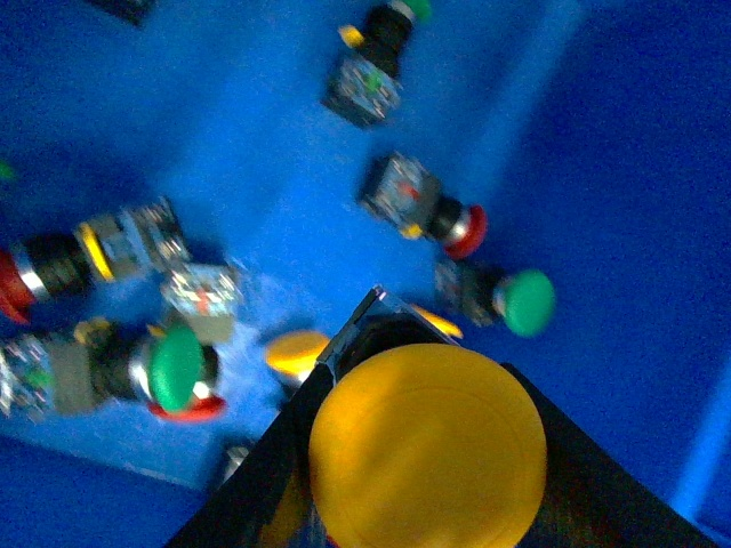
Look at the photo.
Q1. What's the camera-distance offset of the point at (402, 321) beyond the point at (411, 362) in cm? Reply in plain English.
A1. 2.8 cm.

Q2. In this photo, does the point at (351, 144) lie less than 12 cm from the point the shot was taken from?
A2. No

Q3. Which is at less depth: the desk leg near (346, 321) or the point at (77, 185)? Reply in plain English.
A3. I don't see the desk leg anywhere in the frame.

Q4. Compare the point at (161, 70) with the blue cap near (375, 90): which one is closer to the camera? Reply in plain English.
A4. The camera can't see the blue cap from here.

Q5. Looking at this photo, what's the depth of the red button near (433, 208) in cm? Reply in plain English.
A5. I'd say 26.9 cm.

